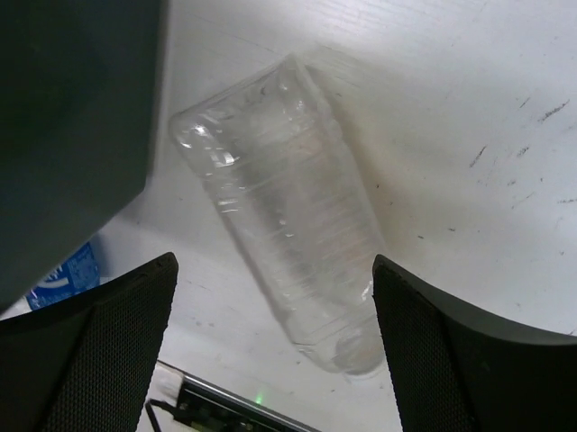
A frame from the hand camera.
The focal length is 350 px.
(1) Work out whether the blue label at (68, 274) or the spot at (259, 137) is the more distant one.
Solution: blue label at (68, 274)
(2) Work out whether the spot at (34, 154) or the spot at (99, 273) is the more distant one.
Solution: spot at (99, 273)
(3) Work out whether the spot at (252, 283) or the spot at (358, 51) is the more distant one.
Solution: spot at (252, 283)
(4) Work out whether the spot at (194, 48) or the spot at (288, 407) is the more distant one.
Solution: spot at (288, 407)
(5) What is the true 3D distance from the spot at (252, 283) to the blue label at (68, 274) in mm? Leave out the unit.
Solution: 170
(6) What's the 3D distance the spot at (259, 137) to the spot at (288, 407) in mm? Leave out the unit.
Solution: 327
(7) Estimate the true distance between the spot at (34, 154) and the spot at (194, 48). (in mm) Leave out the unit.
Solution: 124
